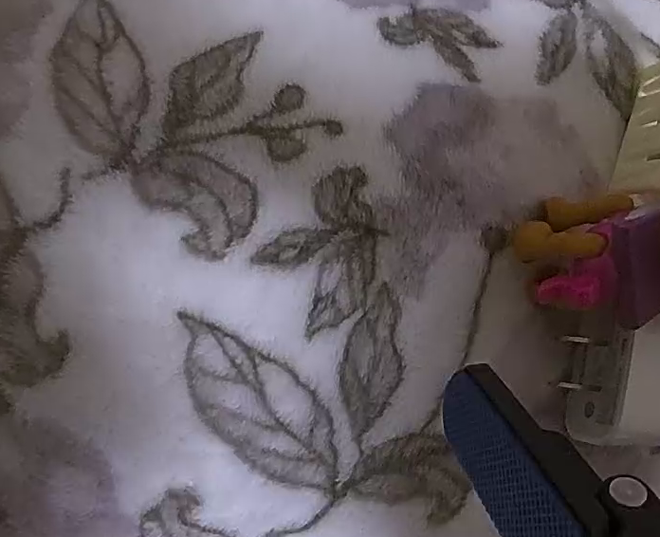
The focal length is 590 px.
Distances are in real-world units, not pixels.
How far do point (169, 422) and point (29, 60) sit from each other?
0.10m

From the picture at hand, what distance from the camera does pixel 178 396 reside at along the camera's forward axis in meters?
0.14

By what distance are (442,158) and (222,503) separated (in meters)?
0.10

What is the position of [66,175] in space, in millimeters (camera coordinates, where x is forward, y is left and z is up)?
(131, 64, 22)

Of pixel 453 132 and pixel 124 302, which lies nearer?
pixel 124 302

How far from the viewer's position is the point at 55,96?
13.1cm

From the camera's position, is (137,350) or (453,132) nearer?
(137,350)

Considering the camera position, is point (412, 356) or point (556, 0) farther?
point (556, 0)

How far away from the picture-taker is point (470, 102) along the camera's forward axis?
0.16 m

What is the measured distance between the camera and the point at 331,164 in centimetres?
14.7

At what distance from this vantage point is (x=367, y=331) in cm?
14.7

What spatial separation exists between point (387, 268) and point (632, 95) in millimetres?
108

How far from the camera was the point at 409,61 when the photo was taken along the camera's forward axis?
0.509 feet

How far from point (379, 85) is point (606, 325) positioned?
0.296 ft

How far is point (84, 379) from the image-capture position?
12.9 centimetres

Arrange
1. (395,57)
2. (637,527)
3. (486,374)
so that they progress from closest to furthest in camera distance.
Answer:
(637,527), (486,374), (395,57)

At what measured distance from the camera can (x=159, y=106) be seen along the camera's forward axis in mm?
137

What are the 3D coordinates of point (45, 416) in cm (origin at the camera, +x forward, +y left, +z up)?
(12.6, 6.6, -3.8)

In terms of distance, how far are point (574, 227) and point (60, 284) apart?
5.29 inches

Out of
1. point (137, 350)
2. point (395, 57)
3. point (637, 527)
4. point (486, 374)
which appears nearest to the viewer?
point (637, 527)

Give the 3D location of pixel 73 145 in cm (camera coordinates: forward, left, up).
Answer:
(13.1, 6.3, 3.0)

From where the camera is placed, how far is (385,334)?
148mm
